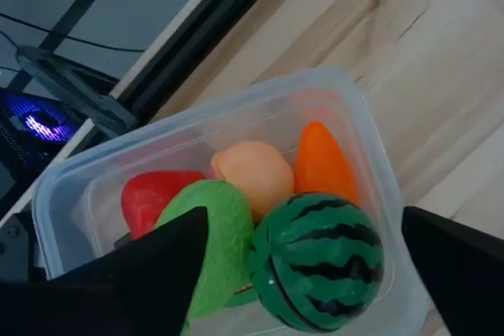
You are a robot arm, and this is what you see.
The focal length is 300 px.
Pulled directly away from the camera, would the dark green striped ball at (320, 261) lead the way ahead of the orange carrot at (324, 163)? no
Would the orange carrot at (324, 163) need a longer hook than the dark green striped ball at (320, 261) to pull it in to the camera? yes
